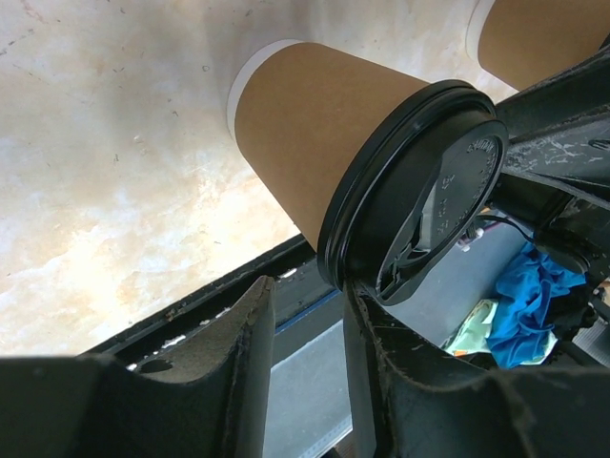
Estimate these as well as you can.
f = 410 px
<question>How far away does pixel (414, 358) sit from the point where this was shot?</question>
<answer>Its depth is about 0.074 meters.</answer>
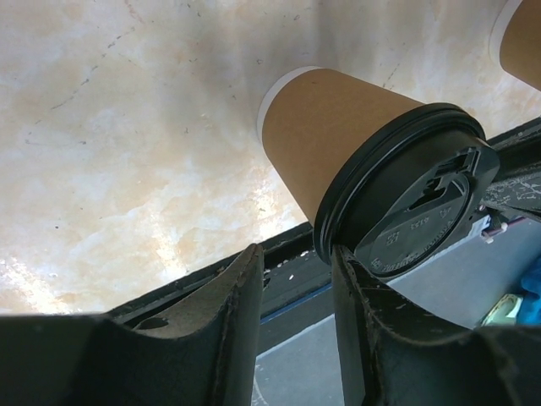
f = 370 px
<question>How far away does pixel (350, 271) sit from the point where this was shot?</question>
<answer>Its depth is about 0.108 meters.</answer>
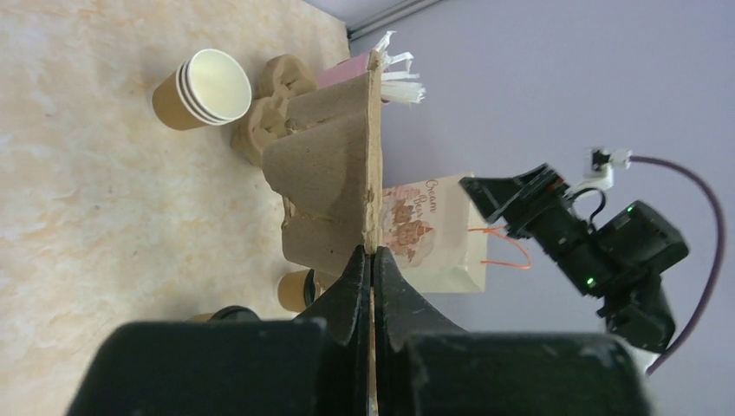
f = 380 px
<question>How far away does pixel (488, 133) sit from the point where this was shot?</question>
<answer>Its depth is about 0.870 meters.</answer>
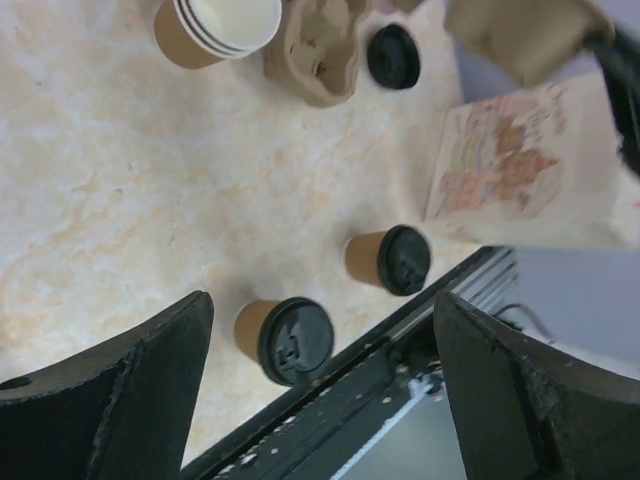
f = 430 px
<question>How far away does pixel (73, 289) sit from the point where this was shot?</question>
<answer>Its depth is about 0.387 meters.</answer>
